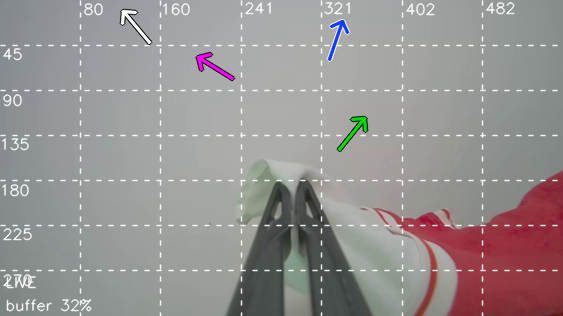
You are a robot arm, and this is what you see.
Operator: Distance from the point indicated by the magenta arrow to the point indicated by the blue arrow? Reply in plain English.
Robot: 237 millimeters or so.
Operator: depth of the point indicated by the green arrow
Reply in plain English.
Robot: The camera is 386 millimeters from the point indicated by the green arrow.
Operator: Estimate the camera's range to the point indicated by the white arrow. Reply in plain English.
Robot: Roughly 354 millimeters.
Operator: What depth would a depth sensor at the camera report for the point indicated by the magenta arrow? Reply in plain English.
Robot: About 354 millimeters.
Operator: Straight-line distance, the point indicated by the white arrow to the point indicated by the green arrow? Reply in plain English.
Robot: 385 millimeters or so.
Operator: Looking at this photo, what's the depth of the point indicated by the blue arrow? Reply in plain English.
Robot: Its depth is about 399 millimeters.
